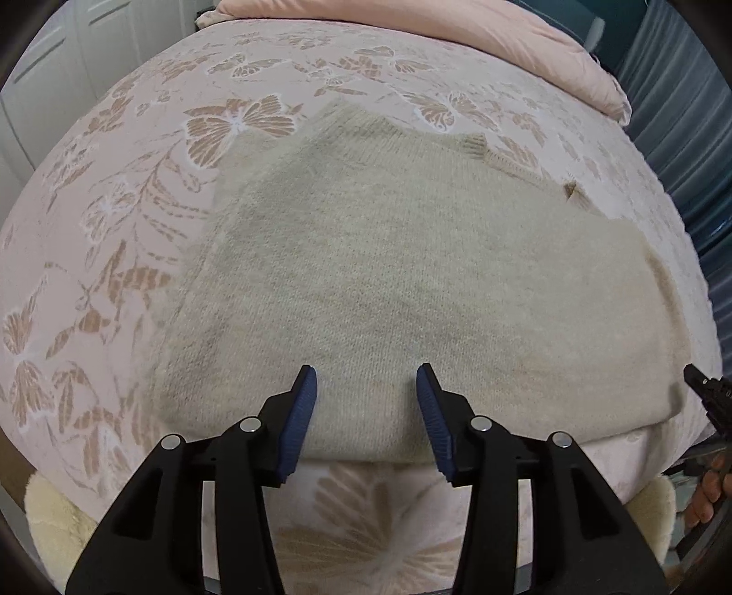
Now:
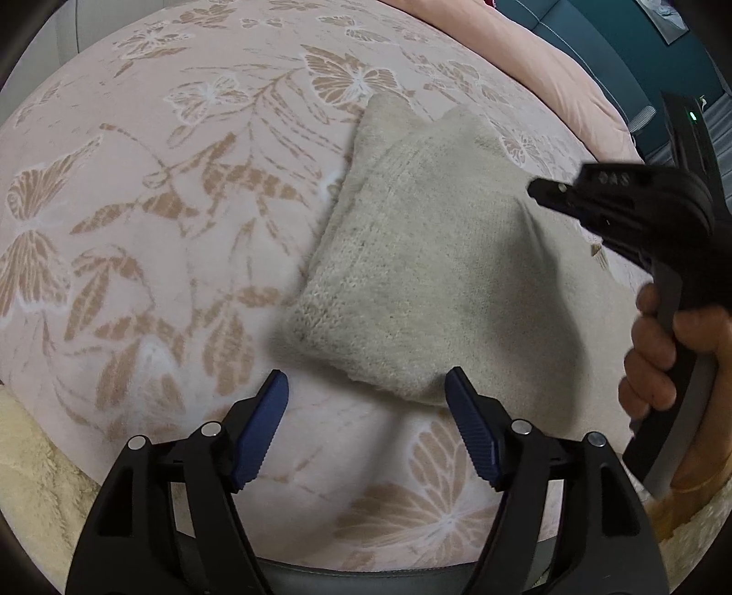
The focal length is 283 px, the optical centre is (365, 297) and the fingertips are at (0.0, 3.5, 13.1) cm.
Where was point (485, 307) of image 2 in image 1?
[351, 344]
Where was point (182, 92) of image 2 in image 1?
[90, 213]
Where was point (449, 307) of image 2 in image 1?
[293, 359]
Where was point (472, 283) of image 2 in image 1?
[331, 319]
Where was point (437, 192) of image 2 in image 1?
[271, 232]
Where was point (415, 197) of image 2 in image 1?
[236, 253]
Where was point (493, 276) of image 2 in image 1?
[359, 302]
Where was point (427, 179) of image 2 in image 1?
[250, 224]
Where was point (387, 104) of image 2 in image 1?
[238, 146]
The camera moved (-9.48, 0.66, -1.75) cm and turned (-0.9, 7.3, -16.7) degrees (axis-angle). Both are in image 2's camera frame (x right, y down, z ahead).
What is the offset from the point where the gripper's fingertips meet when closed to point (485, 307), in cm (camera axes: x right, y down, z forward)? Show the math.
Match in image 1: (351, 344)
Lens distortion: small
With the camera's turn undone = (351, 344) rotated by (0.9, -7.3, 16.7) degrees = (302, 329)
Parallax in x = 302 - 485 = -183 px
Pixels from centre = 302 - 365 = -63 px
Depth = (focal length × move right - pixels from centre × move ahead) / parallax = (283 × (-9.48) - (-63) × (-1.75)) / (-183) = (-2682.84 - 110.25) / (-183) = -2793.09 / (-183) = 15.3 cm
Right of the camera ≈ 6.9 cm
Down from the camera ≈ 0.6 cm
From the fingertips = (right, down, depth) - fingertips = (6.9, 0.6, 15.3) - (0.0, 3.5, 13.1) = (6.9, -2.9, 2.2) cm
If I closed now, would that point be between the fingertips? no
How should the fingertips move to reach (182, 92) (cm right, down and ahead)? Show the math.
Match in image 1: (90, 213)
Lens distortion: too large to triangulate
Depth by eye ≈ 13.8 cm
Right of the camera ≈ -14.1 cm
Down from the camera ≈ -15.8 cm
From the fingertips = (right, down, depth) - fingertips = (-14.1, -15.8, 13.8) - (0.0, 3.5, 13.1) = (-14.1, -19.3, 0.7) cm
If I closed now, would that point be between the fingertips? no
